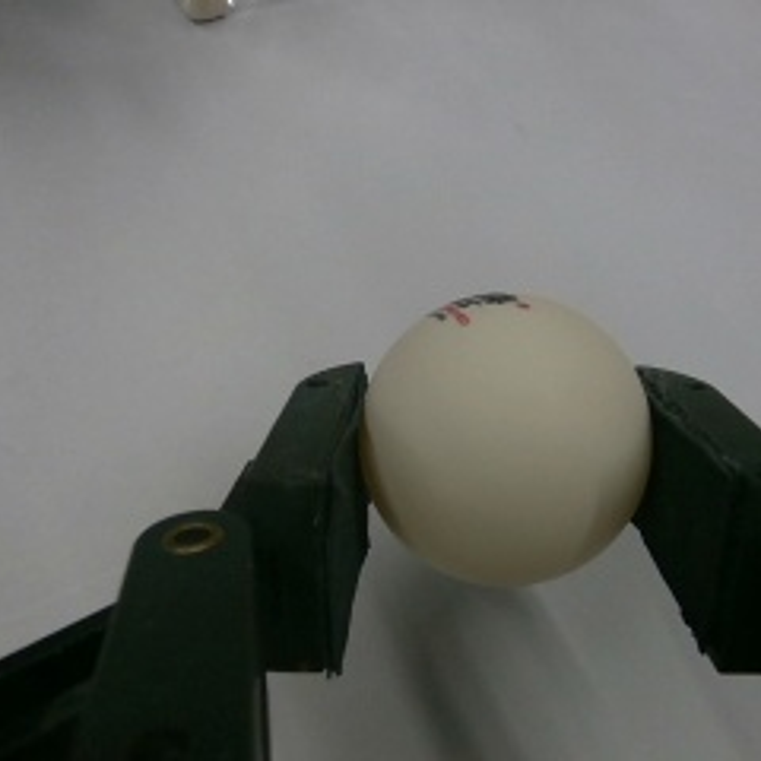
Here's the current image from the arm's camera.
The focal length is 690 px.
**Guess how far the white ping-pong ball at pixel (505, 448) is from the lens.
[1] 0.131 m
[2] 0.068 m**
2

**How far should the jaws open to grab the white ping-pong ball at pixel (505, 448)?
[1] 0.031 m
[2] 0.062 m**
1

